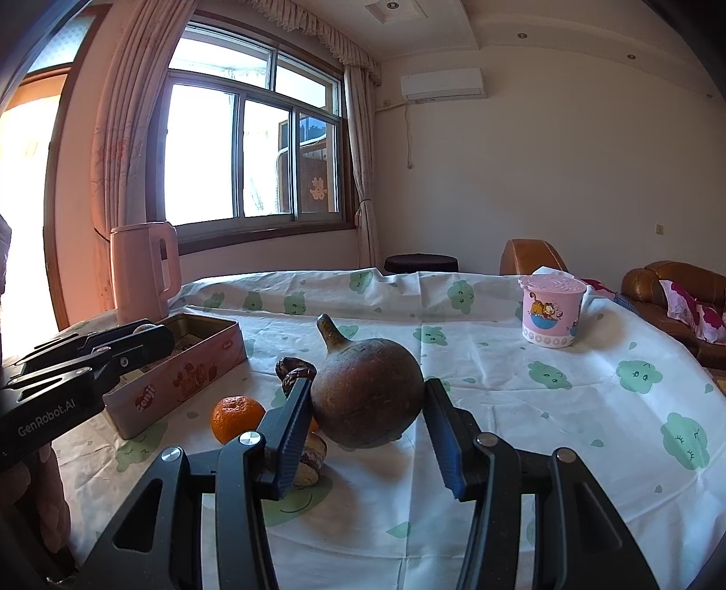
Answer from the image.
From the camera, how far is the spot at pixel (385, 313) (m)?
0.448 m

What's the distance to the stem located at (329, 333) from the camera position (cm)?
12.2 cm

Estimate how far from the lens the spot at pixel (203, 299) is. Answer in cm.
52.2 cm

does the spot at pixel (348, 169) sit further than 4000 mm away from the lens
no

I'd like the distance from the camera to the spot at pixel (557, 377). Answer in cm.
25.1 cm

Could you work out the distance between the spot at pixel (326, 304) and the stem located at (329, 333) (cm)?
35.6 cm

